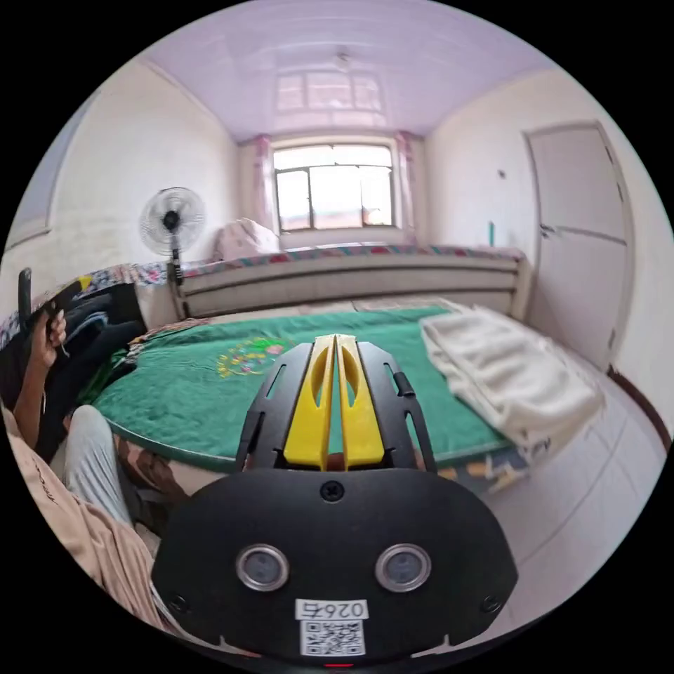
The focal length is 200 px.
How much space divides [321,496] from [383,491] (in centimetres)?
1.7

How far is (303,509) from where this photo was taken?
40mm

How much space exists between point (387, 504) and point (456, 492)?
0.069ft

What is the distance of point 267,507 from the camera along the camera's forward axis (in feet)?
0.130

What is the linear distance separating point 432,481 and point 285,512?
0.042 m

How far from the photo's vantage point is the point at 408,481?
0.151ft

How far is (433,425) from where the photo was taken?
1.223ft

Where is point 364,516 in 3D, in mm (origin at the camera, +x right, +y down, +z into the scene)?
(6, 44, 39)

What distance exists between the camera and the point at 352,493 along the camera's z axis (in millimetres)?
44

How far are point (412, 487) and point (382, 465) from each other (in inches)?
0.67

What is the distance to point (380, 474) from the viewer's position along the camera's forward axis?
0.048 metres

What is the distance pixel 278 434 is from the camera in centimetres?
6.6

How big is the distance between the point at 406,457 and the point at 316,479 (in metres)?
0.031

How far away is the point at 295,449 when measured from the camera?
0.202 feet

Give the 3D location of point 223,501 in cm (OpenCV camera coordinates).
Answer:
(-3.3, 4.5, 3.9)

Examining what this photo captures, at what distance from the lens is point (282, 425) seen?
6.9cm

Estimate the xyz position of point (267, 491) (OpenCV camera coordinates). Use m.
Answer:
(-0.020, 0.041, 0.043)
